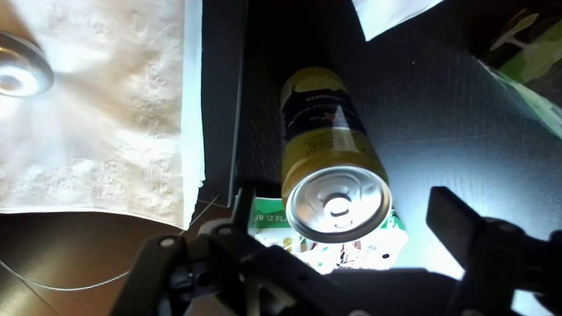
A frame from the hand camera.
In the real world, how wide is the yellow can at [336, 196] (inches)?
About 2.0 in
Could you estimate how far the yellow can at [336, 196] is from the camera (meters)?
About 0.160 m
